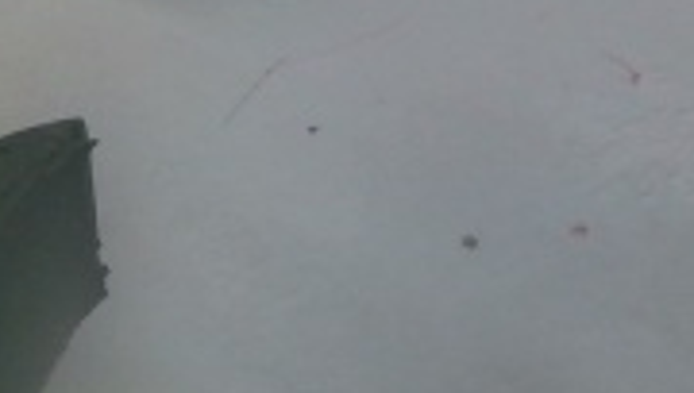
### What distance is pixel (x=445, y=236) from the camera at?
~16.6 centimetres.

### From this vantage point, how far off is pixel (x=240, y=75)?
~20.4 centimetres.

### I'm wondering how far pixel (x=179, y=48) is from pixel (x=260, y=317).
~8.6 centimetres.

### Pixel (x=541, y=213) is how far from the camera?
~16.9 centimetres.

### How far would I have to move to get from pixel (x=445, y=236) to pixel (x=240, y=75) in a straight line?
~7.0 centimetres.

